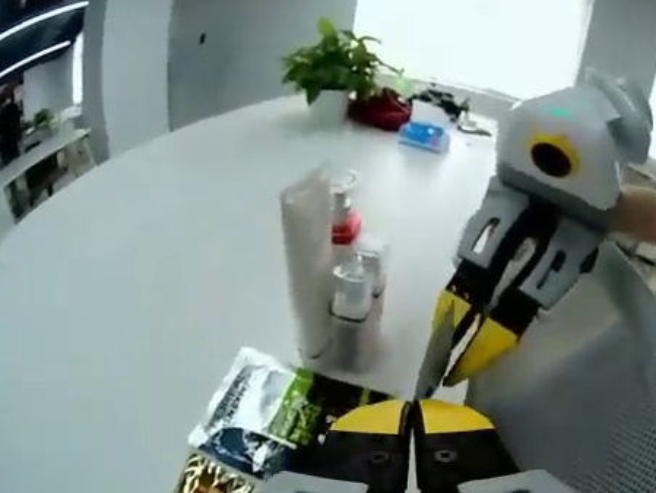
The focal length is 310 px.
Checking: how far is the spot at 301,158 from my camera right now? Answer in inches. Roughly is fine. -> about 29 inches
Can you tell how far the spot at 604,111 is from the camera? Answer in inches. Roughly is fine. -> about 4 inches
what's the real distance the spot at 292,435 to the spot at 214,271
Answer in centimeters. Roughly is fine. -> about 24 centimeters
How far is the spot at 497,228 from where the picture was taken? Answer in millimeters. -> about 162 millimeters
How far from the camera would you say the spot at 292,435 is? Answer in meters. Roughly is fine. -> about 0.22 meters
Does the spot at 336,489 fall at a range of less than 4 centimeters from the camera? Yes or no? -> no
